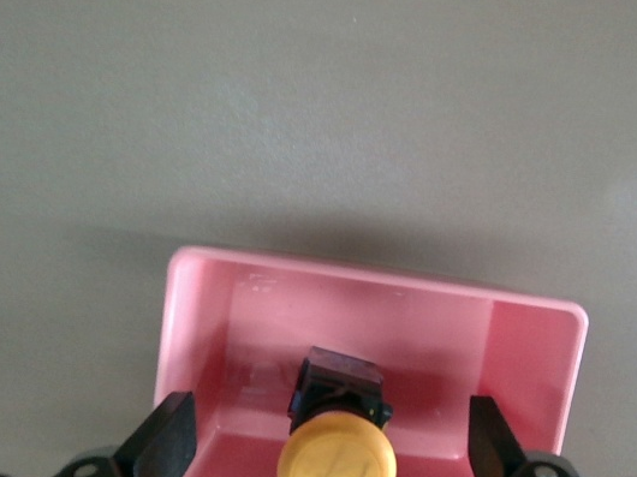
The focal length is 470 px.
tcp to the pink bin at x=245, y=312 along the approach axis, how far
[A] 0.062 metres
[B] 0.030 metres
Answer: A
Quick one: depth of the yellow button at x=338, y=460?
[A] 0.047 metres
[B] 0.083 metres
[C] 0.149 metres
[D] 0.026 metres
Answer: C
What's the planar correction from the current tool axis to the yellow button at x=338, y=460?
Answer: Right by 0.001 metres, down by 0.010 metres.
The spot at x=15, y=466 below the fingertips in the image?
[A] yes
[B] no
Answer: A
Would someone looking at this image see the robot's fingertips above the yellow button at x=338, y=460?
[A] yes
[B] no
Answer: A
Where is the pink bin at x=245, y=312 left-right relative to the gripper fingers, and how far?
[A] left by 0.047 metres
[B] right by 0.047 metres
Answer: A
